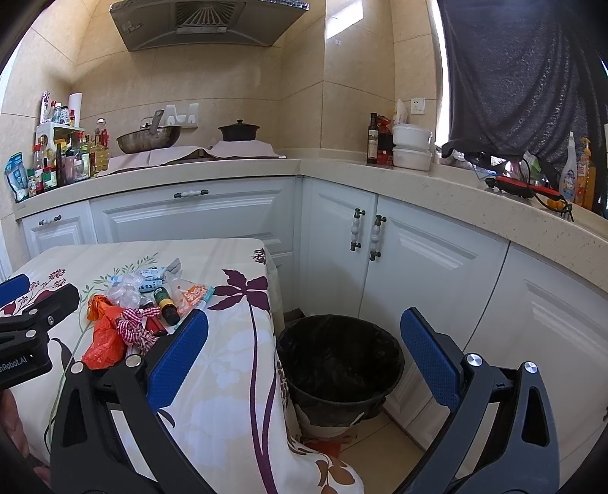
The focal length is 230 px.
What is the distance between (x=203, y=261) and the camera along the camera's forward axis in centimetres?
42.2

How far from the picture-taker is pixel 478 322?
33.7 cm

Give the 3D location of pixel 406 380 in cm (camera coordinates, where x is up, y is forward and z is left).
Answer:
(-36.8, 51.6, -27.6)

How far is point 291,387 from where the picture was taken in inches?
13.85

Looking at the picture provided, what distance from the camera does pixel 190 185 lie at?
0.690 metres

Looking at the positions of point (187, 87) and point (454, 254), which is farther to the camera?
point (187, 87)

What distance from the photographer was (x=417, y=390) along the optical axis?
478 mm

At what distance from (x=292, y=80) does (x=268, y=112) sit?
0.823 ft

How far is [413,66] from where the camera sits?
828mm

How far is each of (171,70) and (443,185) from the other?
1401 millimetres

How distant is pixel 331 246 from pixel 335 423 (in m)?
0.542

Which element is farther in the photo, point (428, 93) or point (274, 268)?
point (428, 93)

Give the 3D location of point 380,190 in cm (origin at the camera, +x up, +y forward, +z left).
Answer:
(12.5, 50.5, -17.1)

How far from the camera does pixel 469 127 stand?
0.751 m

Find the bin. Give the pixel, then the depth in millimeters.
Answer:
[338, 365], 543 millimeters

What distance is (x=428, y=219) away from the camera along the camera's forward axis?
42.5 cm

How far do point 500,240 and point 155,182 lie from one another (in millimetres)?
889

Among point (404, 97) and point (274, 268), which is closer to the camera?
point (274, 268)
